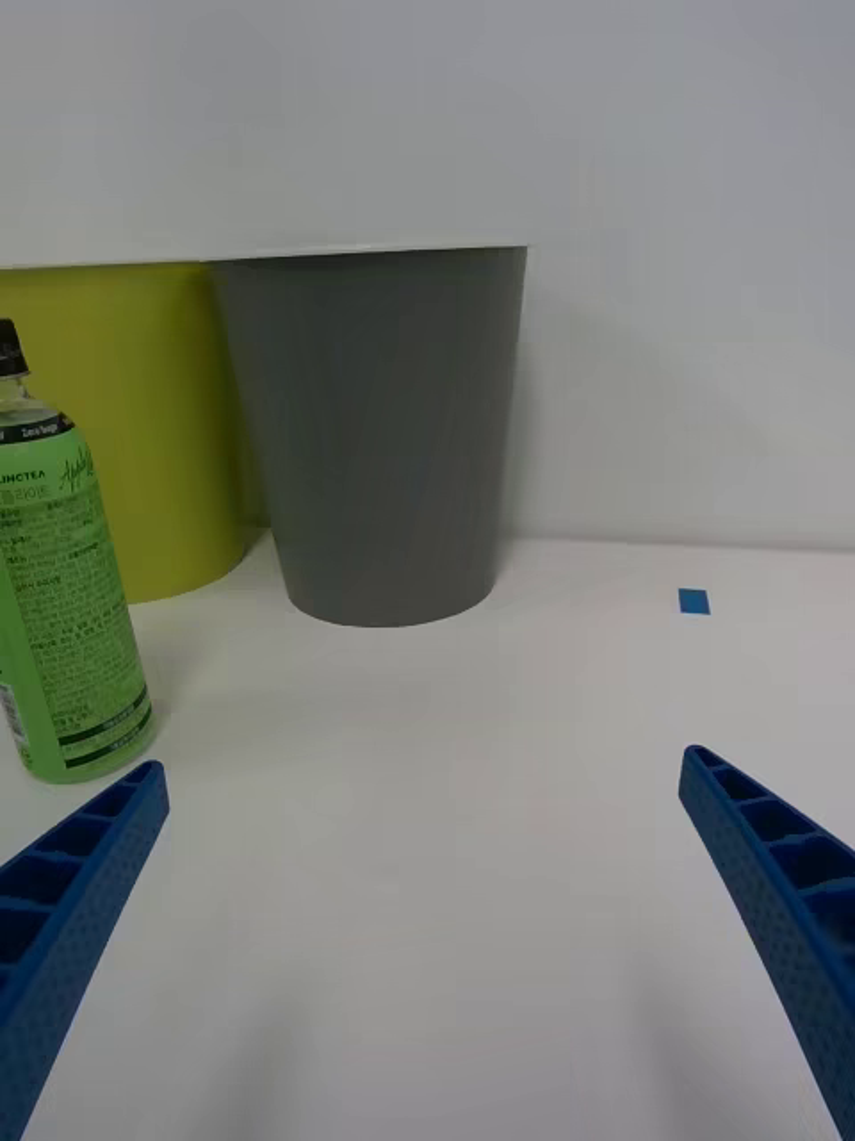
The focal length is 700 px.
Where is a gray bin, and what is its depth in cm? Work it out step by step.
Location: (378, 425)
Opposite edges: (369, 253), (384, 625)
Size in pixels = √((384 − 369)² + (625 − 253)²) = 372 px
Actual size ≈ 22.5 cm
Depth = focal length × actual size ÷ size in pixels = 700 × 22.5 ÷ 372 = 42.3 cm
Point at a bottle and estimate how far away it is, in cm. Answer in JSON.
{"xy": [72, 683], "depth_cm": 31.3}
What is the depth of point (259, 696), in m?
0.40
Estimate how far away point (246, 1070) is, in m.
0.21
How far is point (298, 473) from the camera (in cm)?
42.5
